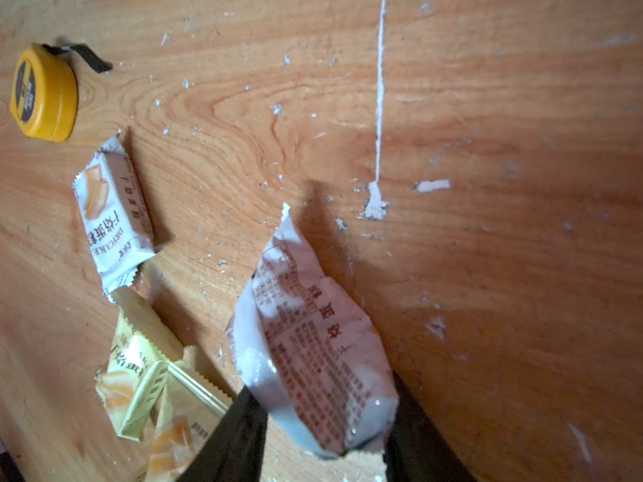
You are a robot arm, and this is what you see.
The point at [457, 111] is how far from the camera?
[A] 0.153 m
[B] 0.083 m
[B] 0.083 m
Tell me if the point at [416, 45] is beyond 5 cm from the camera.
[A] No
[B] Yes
[B] Yes
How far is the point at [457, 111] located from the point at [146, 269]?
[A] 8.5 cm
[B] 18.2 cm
[B] 18.2 cm
